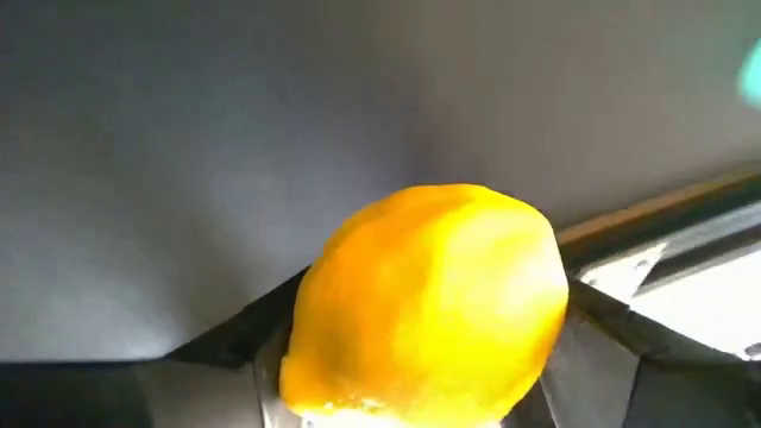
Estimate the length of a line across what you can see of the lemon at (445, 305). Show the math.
Real size ≈ 5.3 cm
Edges: (296, 303), (565, 307)
Size in the image = √((565 − 296)² + (307 − 303)²) = 269 px
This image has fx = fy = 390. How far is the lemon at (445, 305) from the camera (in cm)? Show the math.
Depth = focal length × real size / size in the image = 390 × 5.3 / 269 = 7.7 cm
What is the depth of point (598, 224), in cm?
19.8
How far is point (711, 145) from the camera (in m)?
0.18
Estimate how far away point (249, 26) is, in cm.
9.6
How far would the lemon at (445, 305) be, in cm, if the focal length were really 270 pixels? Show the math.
Depth = focal length × real size / size in the image = 270 × 5.3 / 269 = 5.3 cm
